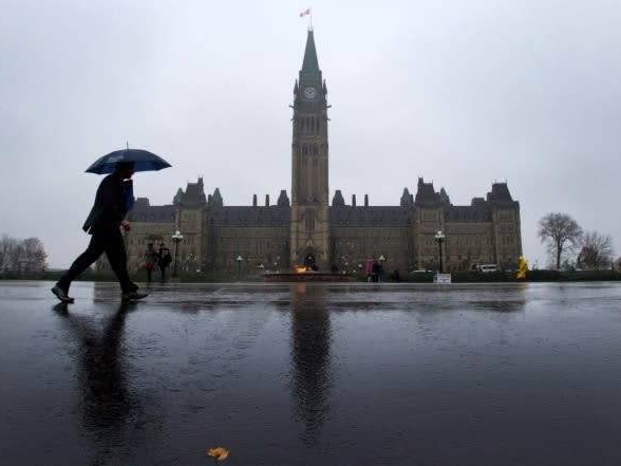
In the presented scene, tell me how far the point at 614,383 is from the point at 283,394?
156 cm

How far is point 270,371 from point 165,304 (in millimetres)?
3824

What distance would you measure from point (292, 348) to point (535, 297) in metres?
6.04

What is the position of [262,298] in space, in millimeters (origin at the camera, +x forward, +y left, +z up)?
(7589, 768, -1050)

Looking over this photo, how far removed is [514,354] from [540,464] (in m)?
1.57

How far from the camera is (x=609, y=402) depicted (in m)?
1.95

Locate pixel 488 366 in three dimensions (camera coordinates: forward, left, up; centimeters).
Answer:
(256, -96, -72)

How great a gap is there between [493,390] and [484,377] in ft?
0.72

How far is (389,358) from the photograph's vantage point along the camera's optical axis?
2.75m

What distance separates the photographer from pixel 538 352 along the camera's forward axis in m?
2.94

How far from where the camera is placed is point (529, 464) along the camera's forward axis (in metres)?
1.40

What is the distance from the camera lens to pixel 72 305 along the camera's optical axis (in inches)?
224

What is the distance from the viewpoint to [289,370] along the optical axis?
247cm

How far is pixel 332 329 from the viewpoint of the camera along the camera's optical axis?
3923 mm

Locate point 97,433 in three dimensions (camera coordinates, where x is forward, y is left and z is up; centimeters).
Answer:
(161, 72, -68)

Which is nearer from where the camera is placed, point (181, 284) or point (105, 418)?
point (105, 418)

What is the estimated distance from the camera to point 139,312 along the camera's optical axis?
499 centimetres

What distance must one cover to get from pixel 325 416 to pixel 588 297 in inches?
307

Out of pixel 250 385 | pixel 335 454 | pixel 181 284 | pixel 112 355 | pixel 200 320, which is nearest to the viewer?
pixel 335 454

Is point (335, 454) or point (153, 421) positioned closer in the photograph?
point (335, 454)

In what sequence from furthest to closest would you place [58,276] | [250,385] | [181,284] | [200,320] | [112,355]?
[58,276] > [181,284] > [200,320] > [112,355] > [250,385]

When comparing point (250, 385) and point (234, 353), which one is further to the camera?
point (234, 353)

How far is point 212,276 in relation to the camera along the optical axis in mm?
34218
